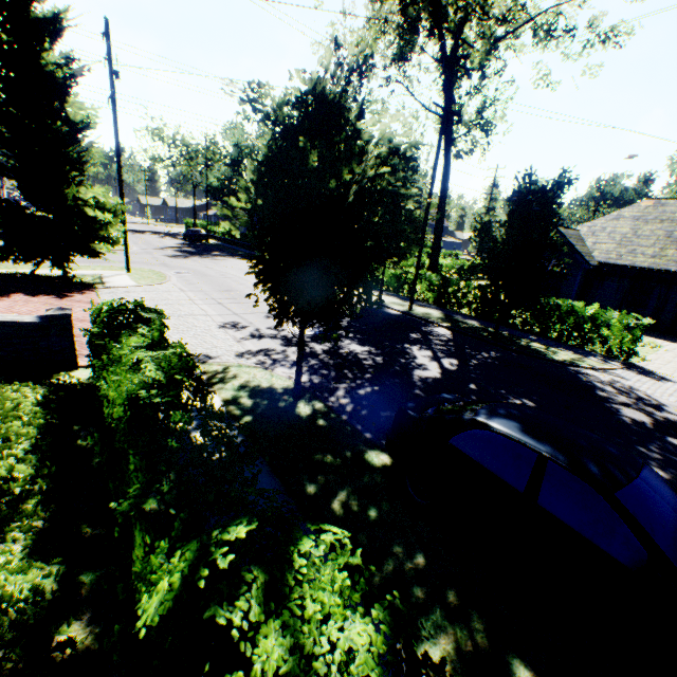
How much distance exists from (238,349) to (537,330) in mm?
14494

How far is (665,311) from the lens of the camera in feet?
63.3

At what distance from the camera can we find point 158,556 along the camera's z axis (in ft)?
6.90

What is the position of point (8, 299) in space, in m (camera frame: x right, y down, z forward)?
(-10.91, -1.28, 11.20)

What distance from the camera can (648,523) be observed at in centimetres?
319

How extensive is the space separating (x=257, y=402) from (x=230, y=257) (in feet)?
91.1

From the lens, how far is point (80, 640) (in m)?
2.87

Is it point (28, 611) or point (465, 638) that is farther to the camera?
point (465, 638)

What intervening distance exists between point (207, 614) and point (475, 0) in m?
20.5

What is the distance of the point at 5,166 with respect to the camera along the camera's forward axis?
13961mm

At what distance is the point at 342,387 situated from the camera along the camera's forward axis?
8539 millimetres

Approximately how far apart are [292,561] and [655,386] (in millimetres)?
13452

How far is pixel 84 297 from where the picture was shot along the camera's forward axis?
13539 mm

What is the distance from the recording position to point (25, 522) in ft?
11.8

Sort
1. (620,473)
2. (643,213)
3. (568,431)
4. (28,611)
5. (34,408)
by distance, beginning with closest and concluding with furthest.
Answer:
1. (28,611)
2. (620,473)
3. (568,431)
4. (34,408)
5. (643,213)

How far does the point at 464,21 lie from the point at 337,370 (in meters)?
20.0

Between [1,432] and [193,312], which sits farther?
[193,312]

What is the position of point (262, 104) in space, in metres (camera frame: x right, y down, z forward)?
(-1.22, -3.77, 5.45)

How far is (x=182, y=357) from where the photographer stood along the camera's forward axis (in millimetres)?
5012

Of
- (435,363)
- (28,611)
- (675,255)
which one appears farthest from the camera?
(675,255)

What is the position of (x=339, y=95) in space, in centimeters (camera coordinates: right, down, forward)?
(1, -386, 538)

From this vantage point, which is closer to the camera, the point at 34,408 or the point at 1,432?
the point at 1,432

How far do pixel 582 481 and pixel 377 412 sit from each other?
440cm
